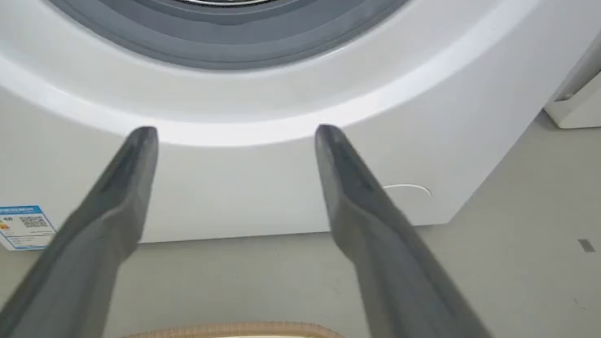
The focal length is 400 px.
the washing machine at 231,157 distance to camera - 40.8 cm
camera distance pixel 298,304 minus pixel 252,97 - 17.4 cm
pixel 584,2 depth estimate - 32.3 cm
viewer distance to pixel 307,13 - 34.2 cm
